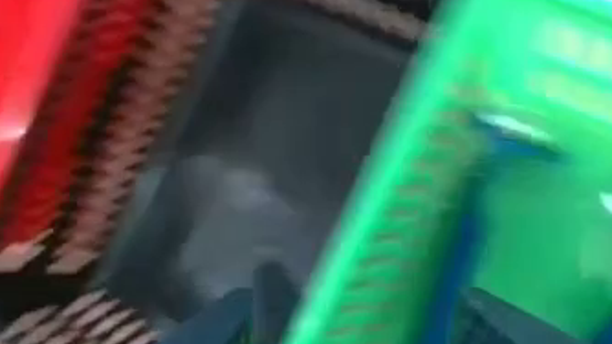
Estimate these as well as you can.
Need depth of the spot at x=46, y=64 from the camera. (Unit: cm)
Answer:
Close to 18.1 cm.
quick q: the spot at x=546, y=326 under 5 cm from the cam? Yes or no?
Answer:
No
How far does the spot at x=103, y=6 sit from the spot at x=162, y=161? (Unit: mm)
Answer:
About 61 mm apart.
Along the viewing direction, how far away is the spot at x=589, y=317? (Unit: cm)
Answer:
Estimated at 17.0 cm.
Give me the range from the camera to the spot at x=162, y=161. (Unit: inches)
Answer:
Around 8.9 in.
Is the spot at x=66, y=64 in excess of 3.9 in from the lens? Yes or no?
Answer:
Yes
